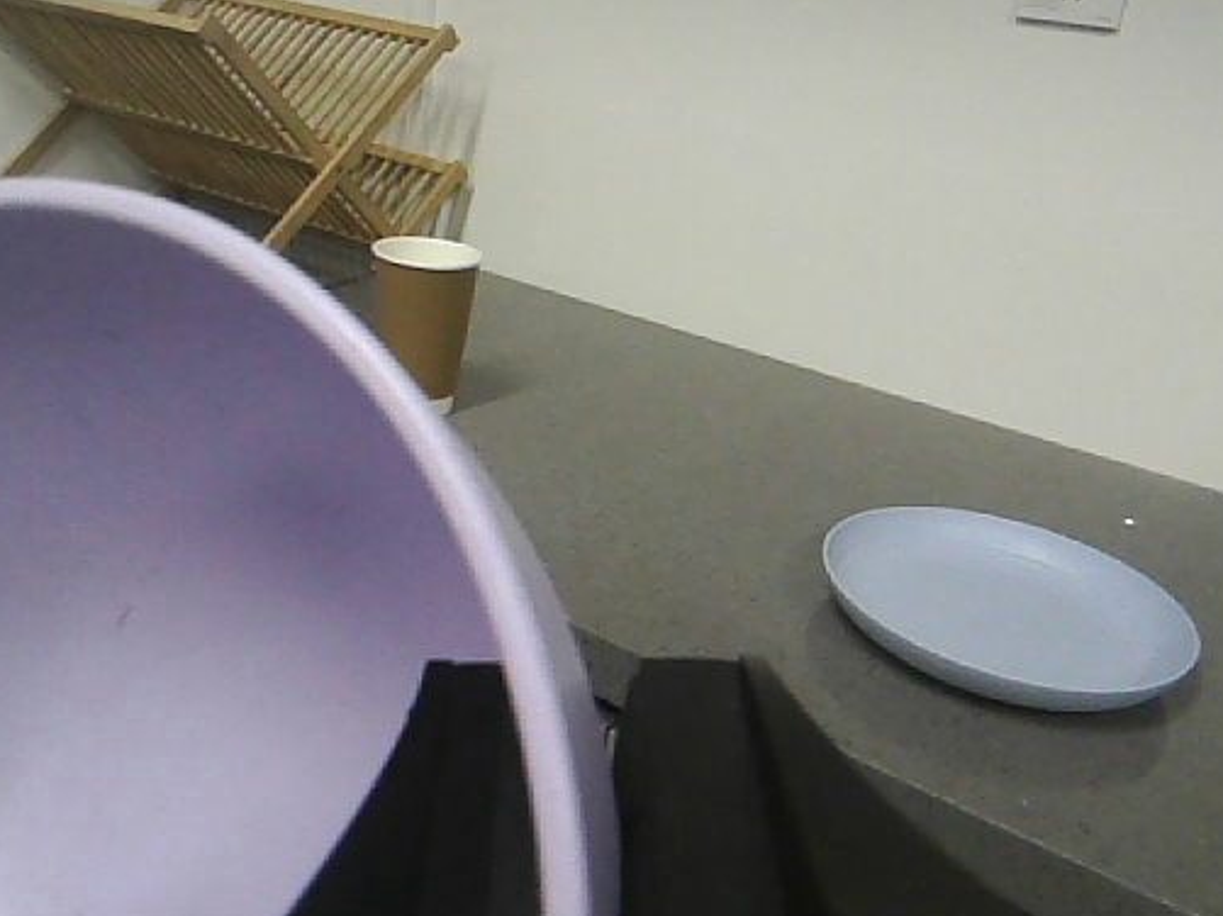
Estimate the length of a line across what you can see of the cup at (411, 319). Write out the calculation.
Actual size ≈ 7.3 cm
Edge pixels: (375, 313), (466, 330)
Size in pixels = sqrt((466 - 375)^2 + (330 - 313)^2) = 93 px
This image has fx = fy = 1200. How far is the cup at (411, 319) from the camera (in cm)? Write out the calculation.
Distance = focal length * actual size / size in pixels = 1200 * 7.3 / 93 = 94.2 cm
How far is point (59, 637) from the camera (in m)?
0.168
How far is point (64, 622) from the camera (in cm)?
16.8
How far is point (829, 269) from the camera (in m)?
1.234
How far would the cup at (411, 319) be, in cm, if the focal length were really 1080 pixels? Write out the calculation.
Distance = focal length * actual size / size in pixels = 1080 * 7.3 / 93 = 84.8 cm
